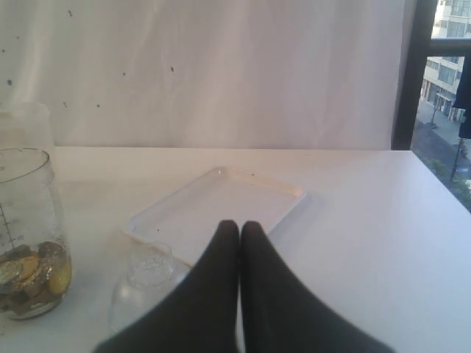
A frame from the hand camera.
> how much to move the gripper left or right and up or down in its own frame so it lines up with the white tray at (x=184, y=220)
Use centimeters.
left: 6.8, down: 18.4
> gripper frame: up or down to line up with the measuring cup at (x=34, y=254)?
down
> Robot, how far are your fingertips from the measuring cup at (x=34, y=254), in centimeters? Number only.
29.3
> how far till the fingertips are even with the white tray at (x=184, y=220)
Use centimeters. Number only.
35.0
